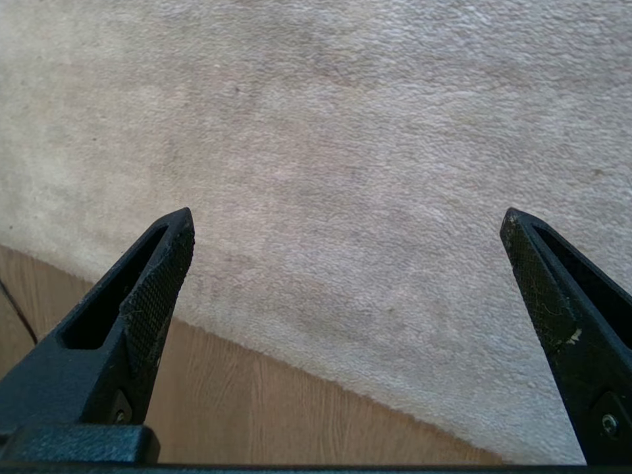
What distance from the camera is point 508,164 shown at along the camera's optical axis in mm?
330

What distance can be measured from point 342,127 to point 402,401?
0.903ft

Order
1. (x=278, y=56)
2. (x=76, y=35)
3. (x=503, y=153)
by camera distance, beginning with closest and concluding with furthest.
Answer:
1. (x=503, y=153)
2. (x=278, y=56)
3. (x=76, y=35)

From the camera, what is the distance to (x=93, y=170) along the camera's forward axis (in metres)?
0.535

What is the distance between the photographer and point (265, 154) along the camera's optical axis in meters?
0.420

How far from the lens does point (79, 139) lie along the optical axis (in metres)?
0.530

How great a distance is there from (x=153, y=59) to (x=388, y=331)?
0.368 metres

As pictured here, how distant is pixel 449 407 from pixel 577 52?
315 mm

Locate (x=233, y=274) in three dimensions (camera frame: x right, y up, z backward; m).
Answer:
(-0.092, -0.042, -0.481)

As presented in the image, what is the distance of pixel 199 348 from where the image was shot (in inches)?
21.95

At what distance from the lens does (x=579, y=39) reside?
0.290 meters

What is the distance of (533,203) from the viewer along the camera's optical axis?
32.9 cm

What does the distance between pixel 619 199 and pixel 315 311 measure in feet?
0.913

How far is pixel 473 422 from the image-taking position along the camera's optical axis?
0.400m

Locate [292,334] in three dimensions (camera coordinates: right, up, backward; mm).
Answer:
(-25, -106, -467)

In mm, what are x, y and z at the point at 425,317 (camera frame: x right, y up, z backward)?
(101, -75, -395)

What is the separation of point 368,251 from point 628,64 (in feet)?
0.768

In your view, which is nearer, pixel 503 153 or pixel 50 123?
pixel 503 153

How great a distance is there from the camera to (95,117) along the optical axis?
506 mm

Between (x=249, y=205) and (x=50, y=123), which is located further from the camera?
(x=50, y=123)

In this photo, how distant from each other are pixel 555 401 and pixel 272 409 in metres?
0.316

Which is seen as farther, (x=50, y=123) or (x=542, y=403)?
(x=50, y=123)

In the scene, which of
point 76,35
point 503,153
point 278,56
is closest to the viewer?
point 503,153
